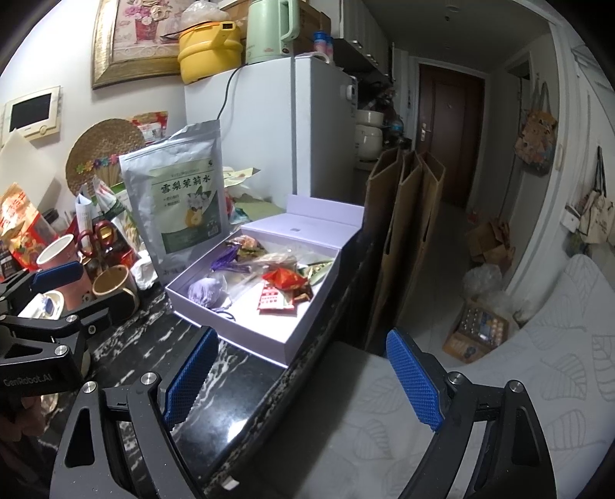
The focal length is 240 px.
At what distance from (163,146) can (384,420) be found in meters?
0.707

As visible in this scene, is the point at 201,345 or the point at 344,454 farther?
the point at 344,454

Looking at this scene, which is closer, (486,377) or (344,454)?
(486,377)

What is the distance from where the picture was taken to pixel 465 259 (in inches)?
69.07

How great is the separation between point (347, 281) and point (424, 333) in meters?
1.015

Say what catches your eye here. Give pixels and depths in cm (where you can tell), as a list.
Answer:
- open pale lilac box (246, 342): 30.1 cm
- patterned mattress (500, 380)
- lilac pouch (204, 291): 35.6 cm
- red packet (275, 299): 37.1 cm

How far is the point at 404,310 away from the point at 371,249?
1.441ft

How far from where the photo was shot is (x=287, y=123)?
1.801ft

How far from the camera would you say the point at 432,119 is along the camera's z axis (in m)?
2.368

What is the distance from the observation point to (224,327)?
0.996 ft

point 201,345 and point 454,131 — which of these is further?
point 454,131

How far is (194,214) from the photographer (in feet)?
1.320

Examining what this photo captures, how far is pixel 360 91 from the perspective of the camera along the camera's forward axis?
6.761 ft

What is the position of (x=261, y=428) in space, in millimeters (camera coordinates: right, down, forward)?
(-49, 201, 231)

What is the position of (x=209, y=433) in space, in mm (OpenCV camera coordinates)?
(-110, 203, 210)

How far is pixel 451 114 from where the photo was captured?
86.50 inches

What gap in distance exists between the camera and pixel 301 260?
46.7 centimetres

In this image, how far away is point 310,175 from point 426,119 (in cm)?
293.8
